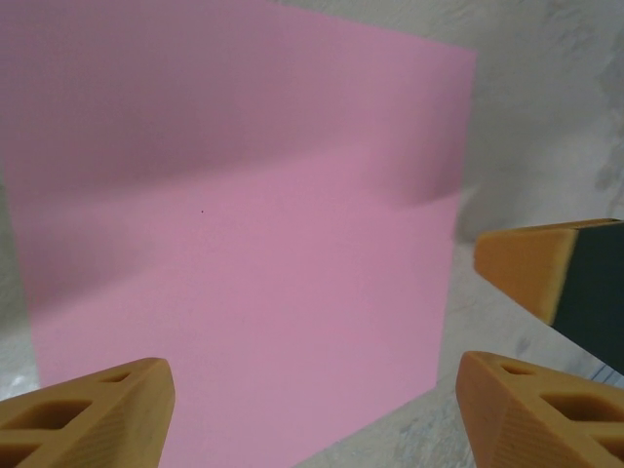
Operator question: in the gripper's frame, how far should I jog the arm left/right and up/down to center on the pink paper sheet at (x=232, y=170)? 27 millimetres left / 34 millimetres up
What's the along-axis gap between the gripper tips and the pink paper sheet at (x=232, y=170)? around 57 millimetres
